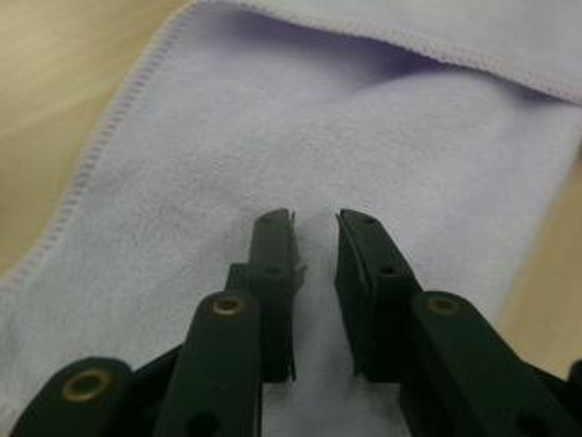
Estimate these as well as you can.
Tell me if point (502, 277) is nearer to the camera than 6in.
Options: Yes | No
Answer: Yes
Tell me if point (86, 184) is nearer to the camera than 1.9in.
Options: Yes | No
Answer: No
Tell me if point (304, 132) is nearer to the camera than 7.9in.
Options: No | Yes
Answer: Yes
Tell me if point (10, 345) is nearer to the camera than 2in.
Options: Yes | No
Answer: No
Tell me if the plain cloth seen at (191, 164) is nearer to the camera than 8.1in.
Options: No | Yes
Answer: Yes
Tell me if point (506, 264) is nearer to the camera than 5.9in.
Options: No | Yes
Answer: Yes
